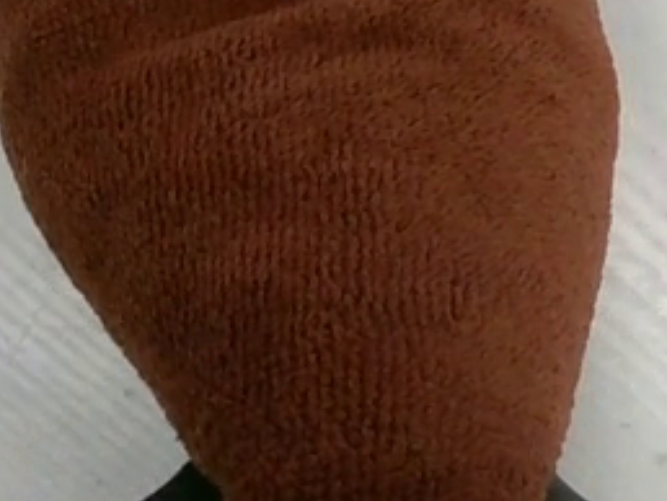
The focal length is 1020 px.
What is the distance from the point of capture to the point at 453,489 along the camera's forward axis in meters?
0.095

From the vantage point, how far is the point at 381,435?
0.313 feet

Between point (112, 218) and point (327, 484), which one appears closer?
point (327, 484)

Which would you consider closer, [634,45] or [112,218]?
[112,218]

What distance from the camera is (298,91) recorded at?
0.116 meters

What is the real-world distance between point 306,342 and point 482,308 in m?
0.018

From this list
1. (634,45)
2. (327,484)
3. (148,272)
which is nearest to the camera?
(327,484)

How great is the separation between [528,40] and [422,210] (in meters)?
0.030

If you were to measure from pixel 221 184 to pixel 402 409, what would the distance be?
1.32 inches

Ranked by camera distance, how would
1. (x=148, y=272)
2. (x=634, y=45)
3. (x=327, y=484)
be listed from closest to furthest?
1. (x=327, y=484)
2. (x=148, y=272)
3. (x=634, y=45)

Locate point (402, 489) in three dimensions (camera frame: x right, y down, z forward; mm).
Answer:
(6, 22, 94)

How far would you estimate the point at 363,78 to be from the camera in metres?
0.117

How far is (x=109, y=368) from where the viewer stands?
0.587 feet

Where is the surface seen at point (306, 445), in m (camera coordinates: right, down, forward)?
(-0.003, 0.019, 0.096)

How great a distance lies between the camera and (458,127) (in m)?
0.117

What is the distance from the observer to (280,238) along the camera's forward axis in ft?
0.354

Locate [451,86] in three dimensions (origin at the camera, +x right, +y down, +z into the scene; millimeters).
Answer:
(14, -19, 119)

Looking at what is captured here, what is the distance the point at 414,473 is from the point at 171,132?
0.158 ft

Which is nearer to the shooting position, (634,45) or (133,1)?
(133,1)

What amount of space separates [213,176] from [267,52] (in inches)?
0.63

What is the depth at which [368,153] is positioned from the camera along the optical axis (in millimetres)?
113

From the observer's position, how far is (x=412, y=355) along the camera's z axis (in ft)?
0.324

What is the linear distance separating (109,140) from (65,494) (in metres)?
0.083
